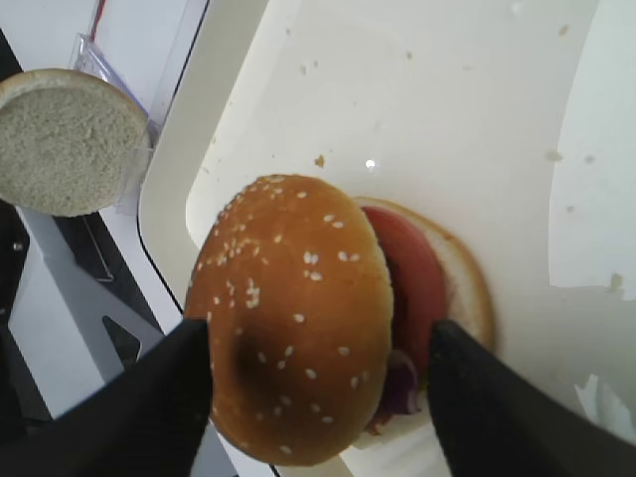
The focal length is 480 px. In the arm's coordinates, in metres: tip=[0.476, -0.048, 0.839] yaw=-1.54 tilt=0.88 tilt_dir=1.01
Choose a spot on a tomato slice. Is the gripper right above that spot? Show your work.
Tomato slice: at (407, 269)
Spot straight below the gripper: (319, 357)
Offset right in the picture ≈ -0.001 m
Offset up in the picture ≈ 0.021 m
Picture right, in the arm's axes = (cos(yaw), sin(yaw)) = (cos(-1.54), sin(-1.54)) = (0.031, -1.000)
Picture up, in the arm's axes = (-sin(yaw), cos(yaw)) = (1.000, 0.031)
Move = offset right × picture right + offset up × picture up = -0.001 × (0.031, -1.000) + 0.021 × (1.000, 0.031) = (0.021, 0.002) m
Goal = tip + move = (0.476, -0.048) + (0.021, 0.002) = (0.497, -0.046) m
Distance to move = √(0.021² + 0.002²) = 0.021 m
Lined up (within 0.02 m)? 0.021 ≥ 0.02, so no
